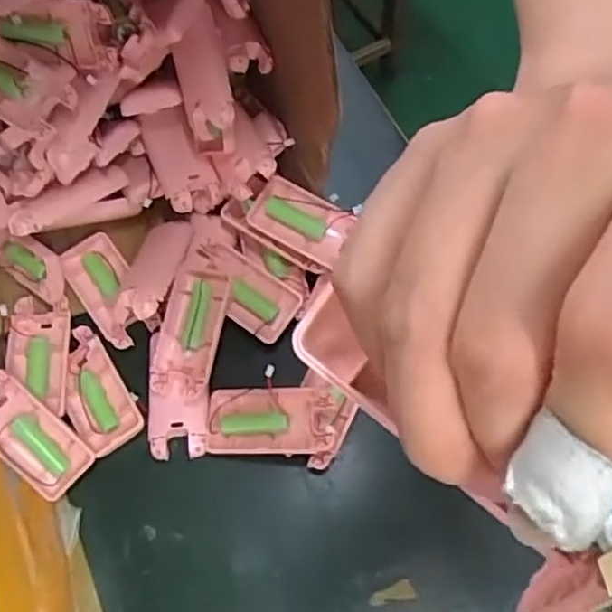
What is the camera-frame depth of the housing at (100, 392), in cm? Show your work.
Edge pixels: (72, 330), (136, 435)
Real size parallel to the image plane: about 9.2 cm
Size in the image = sqrt((136 - 72)^2 + (435 - 330)^2) = 123 px
Focal length: about 670 px
Distance = focal length * real size / size in the image = 670 * 9.2 / 123 = 50.1 cm
